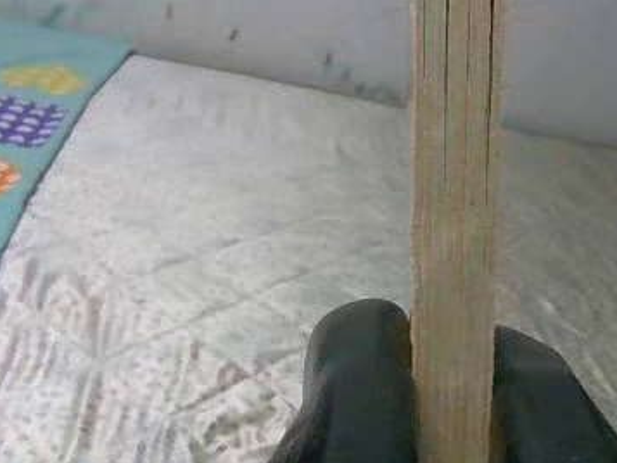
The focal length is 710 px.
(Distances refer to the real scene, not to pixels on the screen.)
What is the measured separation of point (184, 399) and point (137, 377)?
5.0 centimetres

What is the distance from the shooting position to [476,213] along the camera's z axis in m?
0.068

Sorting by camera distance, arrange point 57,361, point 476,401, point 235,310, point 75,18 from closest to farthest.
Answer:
point 476,401 → point 57,361 → point 235,310 → point 75,18

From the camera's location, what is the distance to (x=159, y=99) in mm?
1205

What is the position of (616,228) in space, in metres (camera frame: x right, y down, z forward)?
(0.512, -0.006, 1.123)

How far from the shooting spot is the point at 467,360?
66mm

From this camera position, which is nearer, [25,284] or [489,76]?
[489,76]

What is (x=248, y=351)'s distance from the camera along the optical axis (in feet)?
2.305

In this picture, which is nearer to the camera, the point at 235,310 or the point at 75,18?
the point at 235,310

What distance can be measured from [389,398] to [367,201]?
38.09 inches

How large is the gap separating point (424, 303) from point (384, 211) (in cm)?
95.0

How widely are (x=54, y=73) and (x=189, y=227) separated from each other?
1.529ft

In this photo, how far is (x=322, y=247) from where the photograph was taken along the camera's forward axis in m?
0.897

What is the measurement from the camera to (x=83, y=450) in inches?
22.34

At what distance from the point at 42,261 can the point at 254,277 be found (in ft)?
0.732

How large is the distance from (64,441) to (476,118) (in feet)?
1.881

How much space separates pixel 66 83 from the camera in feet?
3.831

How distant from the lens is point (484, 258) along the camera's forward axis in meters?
0.068

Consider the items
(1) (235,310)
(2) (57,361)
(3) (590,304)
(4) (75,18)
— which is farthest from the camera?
(4) (75,18)

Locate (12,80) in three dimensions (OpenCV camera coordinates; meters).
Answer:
(-0.439, -0.223, 1.136)

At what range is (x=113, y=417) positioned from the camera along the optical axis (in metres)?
0.603

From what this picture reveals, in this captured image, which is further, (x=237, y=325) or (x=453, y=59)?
(x=237, y=325)

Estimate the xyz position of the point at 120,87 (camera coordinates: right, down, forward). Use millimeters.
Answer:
(-302, -232, 1213)
